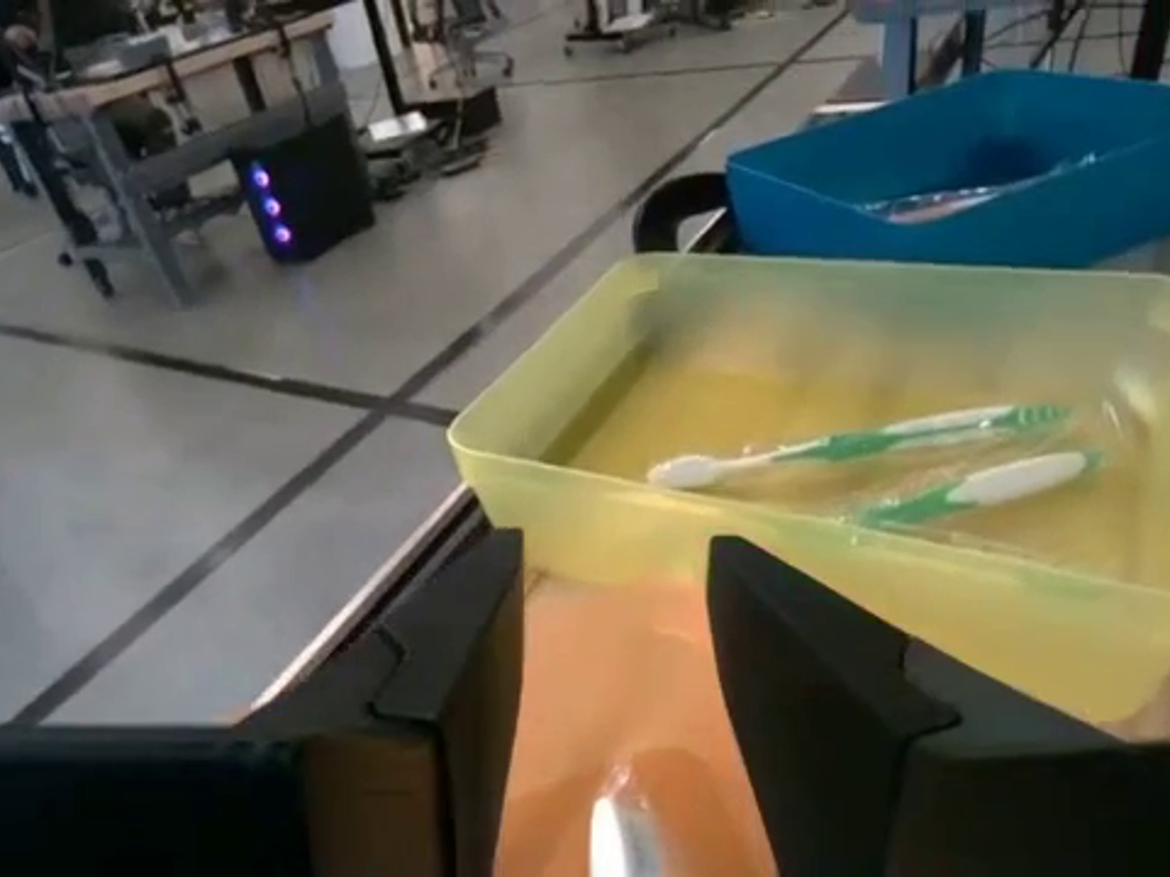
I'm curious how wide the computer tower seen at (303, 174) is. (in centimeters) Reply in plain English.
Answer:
The computer tower seen at (303, 174) is roughly 54.8 centimeters across.
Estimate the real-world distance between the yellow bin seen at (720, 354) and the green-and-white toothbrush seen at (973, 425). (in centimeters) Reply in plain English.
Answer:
The yellow bin seen at (720, 354) and the green-and-white toothbrush seen at (973, 425) sit about 13.5 centimeters from each other.
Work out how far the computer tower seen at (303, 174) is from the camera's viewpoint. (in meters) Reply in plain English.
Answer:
Along the camera's viewing axis, the computer tower seen at (303, 174) is 3.225 meters out.
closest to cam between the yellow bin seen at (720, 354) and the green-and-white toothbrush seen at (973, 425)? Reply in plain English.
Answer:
Weighing the yellow bin seen at (720, 354) against the green-and-white toothbrush seen at (973, 425) for camera distance, the nearer is the green-and-white toothbrush.
